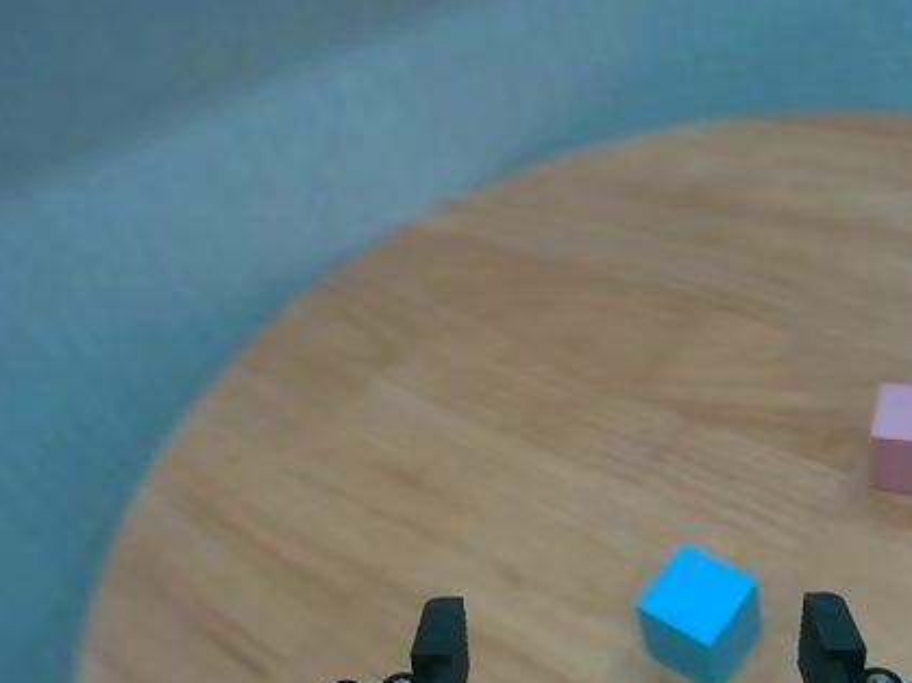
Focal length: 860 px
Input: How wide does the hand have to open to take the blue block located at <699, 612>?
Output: About 1.6 inches
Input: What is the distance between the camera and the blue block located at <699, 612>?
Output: About 10.8 inches
